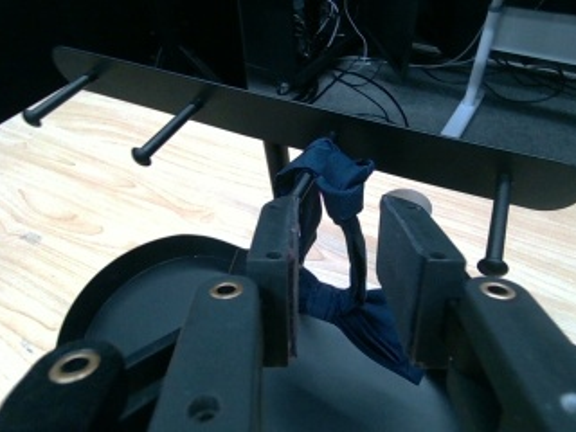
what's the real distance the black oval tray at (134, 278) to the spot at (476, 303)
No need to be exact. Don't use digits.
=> Thirteen inches.
